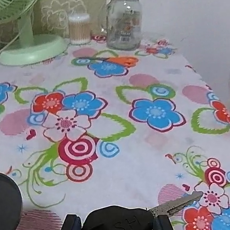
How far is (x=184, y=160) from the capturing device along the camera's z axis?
0.279 meters

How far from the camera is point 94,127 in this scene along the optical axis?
32.9cm

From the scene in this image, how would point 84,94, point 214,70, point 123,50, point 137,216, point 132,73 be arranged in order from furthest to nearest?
point 214,70
point 123,50
point 132,73
point 84,94
point 137,216

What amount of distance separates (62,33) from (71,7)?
0.082 meters

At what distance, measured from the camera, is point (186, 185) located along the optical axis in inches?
9.78

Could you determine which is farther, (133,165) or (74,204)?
(133,165)

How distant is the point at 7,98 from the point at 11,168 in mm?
174

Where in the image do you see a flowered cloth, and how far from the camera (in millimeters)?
[119,135], 314 millimeters

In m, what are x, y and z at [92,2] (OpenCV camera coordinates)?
(-0.062, -0.317, 0.628)

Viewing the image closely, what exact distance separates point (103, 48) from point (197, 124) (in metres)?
0.333

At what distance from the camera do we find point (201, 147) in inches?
11.70

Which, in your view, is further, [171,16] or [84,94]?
[171,16]

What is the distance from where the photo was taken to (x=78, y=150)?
0.293 meters

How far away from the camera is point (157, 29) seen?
27.27 inches

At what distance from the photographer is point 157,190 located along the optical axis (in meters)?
0.242

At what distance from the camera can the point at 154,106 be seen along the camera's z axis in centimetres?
37.1

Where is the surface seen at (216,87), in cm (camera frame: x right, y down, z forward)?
(36.2, -11.2, 82.9)

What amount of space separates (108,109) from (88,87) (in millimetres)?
77

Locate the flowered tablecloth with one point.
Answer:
(158,135)
